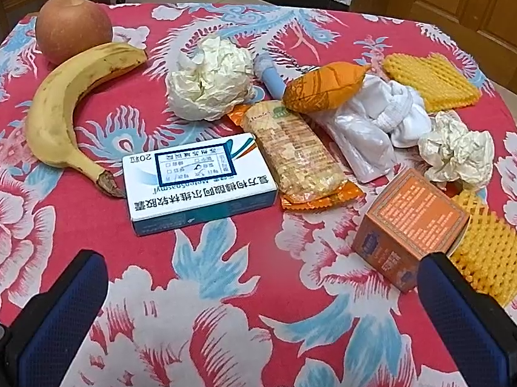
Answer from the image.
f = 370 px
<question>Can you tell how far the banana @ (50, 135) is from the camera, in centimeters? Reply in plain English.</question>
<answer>Looking through the camera, the banana @ (50, 135) is about 22.3 centimeters away.</answer>
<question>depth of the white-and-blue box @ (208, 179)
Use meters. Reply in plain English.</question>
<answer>The white-and-blue box @ (208, 179) has a depth from the camera of 0.221 meters.</answer>
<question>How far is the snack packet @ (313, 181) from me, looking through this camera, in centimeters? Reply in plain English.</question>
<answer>From where the picture was taken, the snack packet @ (313, 181) is about 23.2 centimeters away.</answer>
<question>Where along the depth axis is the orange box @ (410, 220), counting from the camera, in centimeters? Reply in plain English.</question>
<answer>The orange box @ (410, 220) has a depth from the camera of 18.3 centimeters.</answer>
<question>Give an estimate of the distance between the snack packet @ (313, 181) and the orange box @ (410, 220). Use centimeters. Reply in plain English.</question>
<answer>The snack packet @ (313, 181) and the orange box @ (410, 220) are 7.0 centimeters apart.</answer>
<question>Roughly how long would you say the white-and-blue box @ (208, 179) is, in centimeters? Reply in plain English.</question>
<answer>The real-world length of the white-and-blue box @ (208, 179) comes to approximately 8.7 centimeters.</answer>
